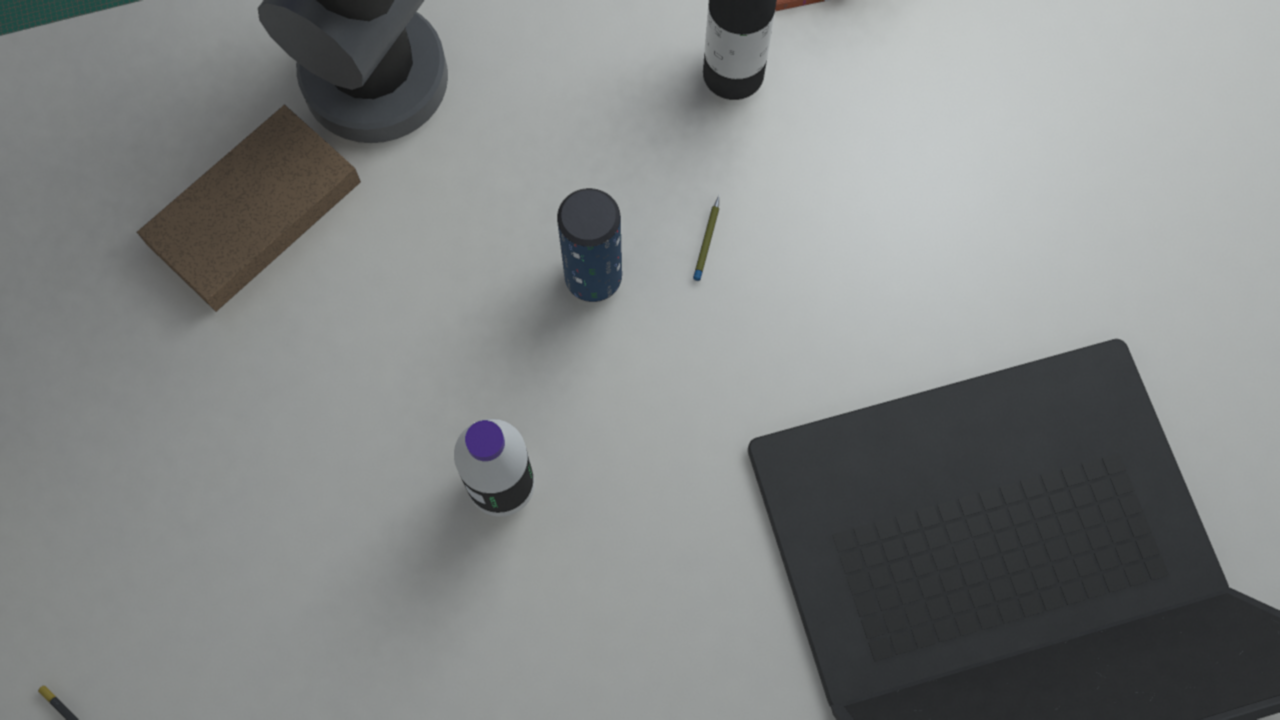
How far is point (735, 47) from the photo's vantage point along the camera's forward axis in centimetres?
126.0

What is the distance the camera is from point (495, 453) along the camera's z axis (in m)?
1.084

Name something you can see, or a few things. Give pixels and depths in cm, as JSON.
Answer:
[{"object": "pen", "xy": [706, 240], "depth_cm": 129.2}, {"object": "can", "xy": [590, 244], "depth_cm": 115.6}]

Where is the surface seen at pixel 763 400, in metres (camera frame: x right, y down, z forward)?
(0.110, 0.036, 1.250)

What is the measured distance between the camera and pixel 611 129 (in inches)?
52.68

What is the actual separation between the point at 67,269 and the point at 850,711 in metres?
0.803

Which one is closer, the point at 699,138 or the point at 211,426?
the point at 211,426

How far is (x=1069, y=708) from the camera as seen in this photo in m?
1.031

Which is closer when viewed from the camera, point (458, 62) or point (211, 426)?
point (211, 426)

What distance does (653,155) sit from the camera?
132.9cm

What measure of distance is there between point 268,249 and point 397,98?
18.5 centimetres

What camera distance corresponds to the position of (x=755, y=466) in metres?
1.218

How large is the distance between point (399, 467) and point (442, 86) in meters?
0.369

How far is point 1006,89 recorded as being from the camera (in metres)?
1.353

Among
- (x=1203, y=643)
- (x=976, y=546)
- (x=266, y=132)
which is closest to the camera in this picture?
(x=1203, y=643)

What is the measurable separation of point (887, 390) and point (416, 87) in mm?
518

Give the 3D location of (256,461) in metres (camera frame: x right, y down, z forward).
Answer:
(-0.336, 0.089, 1.230)

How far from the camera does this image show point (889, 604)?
1.177 m
